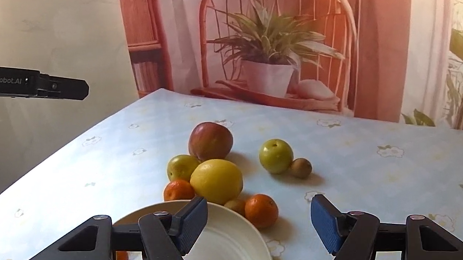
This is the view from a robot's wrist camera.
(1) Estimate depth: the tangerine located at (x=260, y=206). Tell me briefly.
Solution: Approximately 287 millimeters.
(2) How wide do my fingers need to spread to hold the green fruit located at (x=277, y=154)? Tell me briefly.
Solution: About 48 millimeters, judging by the image.
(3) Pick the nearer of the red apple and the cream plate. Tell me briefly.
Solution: The cream plate is closer.
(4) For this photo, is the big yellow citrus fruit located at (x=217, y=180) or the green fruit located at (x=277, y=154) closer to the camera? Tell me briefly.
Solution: Should be the big yellow citrus fruit.
